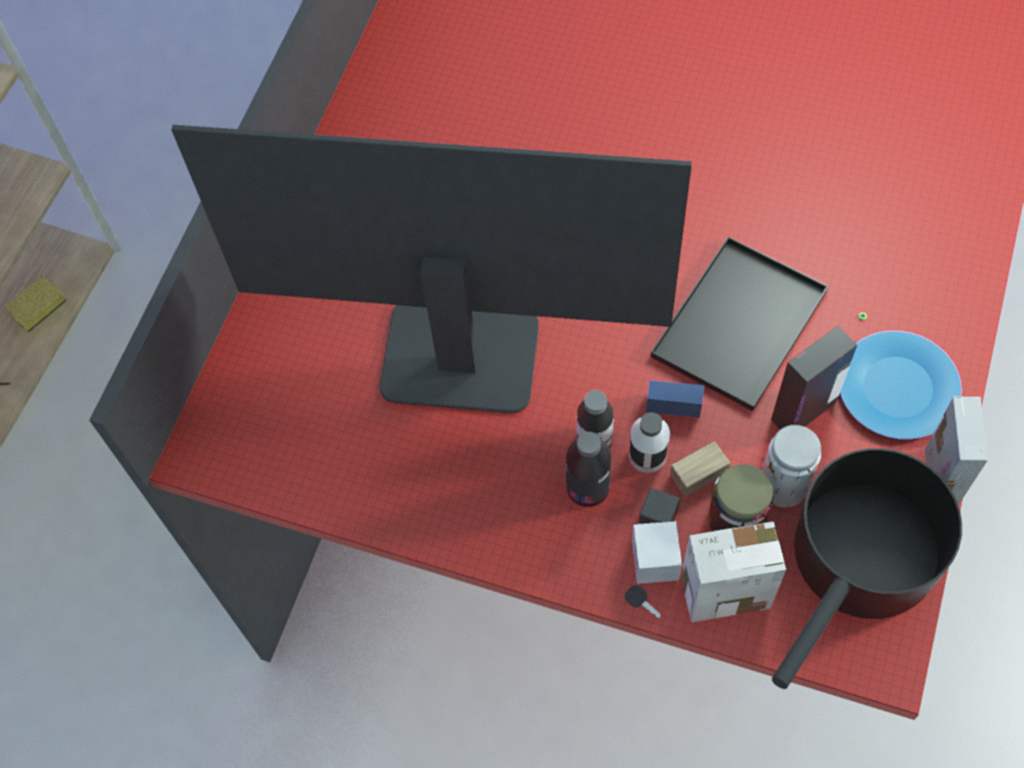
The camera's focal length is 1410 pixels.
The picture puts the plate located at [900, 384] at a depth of 2.01m.
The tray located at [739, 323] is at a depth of 2.07m.
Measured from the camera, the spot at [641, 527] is 1.87m away.
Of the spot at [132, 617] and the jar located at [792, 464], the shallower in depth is the jar located at [792, 464].
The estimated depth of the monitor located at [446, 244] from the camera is 1.78m.
